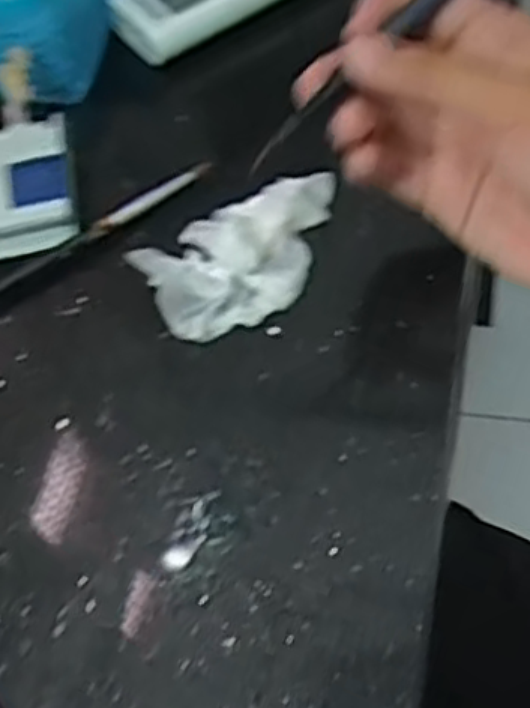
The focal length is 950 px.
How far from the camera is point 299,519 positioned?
30.6 centimetres

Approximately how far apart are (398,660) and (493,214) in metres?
0.149

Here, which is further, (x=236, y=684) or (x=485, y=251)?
(x=485, y=251)

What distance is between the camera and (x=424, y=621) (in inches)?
10.93

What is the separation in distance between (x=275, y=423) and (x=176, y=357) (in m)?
0.048

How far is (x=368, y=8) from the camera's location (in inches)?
12.52

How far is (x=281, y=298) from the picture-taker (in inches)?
14.13

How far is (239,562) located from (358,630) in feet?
0.145

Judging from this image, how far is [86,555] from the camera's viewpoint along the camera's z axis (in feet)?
1.014

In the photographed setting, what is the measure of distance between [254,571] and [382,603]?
4.2 centimetres

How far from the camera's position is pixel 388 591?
11.24 inches

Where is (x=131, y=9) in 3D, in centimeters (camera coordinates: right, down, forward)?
(-6.3, -16.3, 48.4)

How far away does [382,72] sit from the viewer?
1.003 ft

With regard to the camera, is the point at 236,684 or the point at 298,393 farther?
the point at 298,393

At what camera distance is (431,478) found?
12.18 inches

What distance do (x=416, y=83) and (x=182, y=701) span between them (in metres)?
0.202

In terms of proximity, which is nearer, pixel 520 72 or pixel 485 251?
pixel 520 72

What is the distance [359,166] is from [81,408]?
0.129 m

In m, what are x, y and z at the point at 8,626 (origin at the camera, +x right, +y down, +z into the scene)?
(-0.081, 0.086, 0.299)

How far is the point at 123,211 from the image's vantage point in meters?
0.392

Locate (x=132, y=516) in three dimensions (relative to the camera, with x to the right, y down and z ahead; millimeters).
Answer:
(-44, 54, 315)
